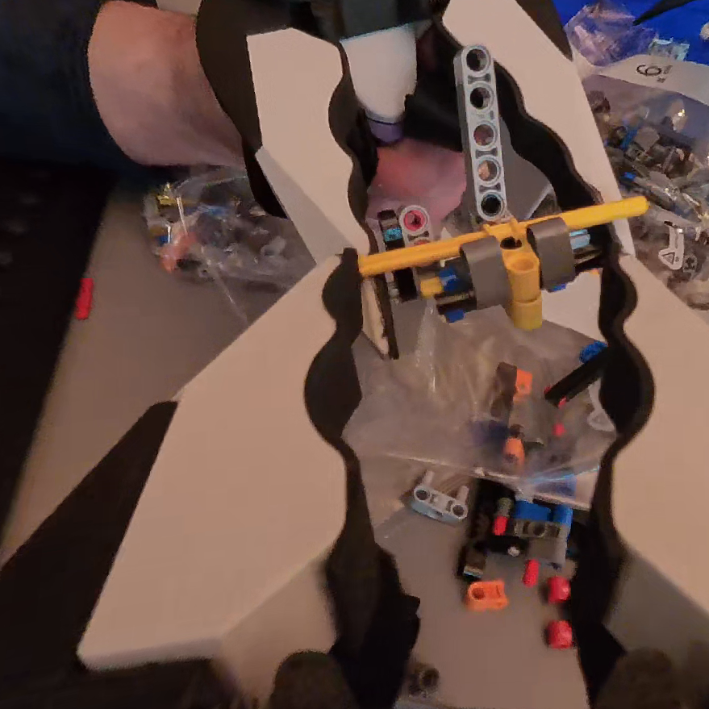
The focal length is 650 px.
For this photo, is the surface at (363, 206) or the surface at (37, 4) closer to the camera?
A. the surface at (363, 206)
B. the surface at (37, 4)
A.

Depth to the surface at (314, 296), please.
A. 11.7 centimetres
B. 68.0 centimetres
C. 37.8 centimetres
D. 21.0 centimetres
A.

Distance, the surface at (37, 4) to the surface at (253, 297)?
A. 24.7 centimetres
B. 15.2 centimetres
B.

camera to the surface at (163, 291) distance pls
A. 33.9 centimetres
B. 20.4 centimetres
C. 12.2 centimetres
A.

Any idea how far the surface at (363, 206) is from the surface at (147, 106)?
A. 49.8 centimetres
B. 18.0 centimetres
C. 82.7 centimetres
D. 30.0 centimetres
B.

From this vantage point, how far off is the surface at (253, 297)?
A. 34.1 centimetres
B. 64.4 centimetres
A.

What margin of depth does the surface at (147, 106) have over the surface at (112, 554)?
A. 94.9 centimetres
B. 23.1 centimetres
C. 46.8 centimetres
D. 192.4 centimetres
B.

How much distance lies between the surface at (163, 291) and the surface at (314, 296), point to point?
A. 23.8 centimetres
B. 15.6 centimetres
A.

